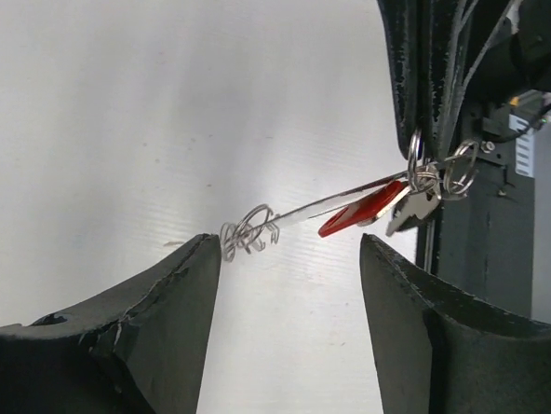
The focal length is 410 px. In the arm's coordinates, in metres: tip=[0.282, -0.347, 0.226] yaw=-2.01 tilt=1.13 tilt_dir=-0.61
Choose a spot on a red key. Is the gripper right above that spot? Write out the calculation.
Red key: at (360, 211)
Where the gripper would land: (209, 266)
Offset right in the image ~ 0.025 m
Offset up in the image ~ 0.012 m
Image right, in the arm's axes = (cos(yaw), sin(yaw)) = (cos(-2.01), sin(-2.01)) = (-0.425, -0.905)
Image up, in the arm's axes = (-sin(yaw), cos(yaw)) = (0.905, -0.425)
Move = offset right * image right + offset up * image up = 0.025 * (-0.425, -0.905) + 0.012 * (0.905, -0.425) = (0.000, -0.028) m
Target = tip + move = (0.282, -0.347) + (0.000, -0.028) = (0.282, -0.375) m
Length of the move = sqrt(0.000**2 + (-0.028)**2) = 0.028 m
Lined up (within 0.02 m)? 0.028 >= 0.02, so no
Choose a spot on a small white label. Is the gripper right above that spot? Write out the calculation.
Small white label: at (524, 143)
Where the gripper would land: (209, 266)
Offset right in the image ~ 0.369 m
Offset up in the image ~ 0.151 m
Image right, in the arm's axes = (cos(yaw), sin(yaw)) = (cos(-2.01), sin(-2.01)) = (-0.425, -0.905)
Image up, in the arm's axes = (-sin(yaw), cos(yaw)) = (0.905, -0.425)
Move = offset right * image right + offset up * image up = 0.369 * (-0.425, -0.905) + 0.151 * (0.905, -0.425) = (-0.020, -0.398) m
Target = tip + move = (0.282, -0.347) + (-0.020, -0.398) = (0.262, -0.745) m
Length of the move = sqrt((-0.020)**2 + (-0.398)**2) = 0.399 m
Lined up (within 0.02 m)? 0.399 >= 0.02, so no
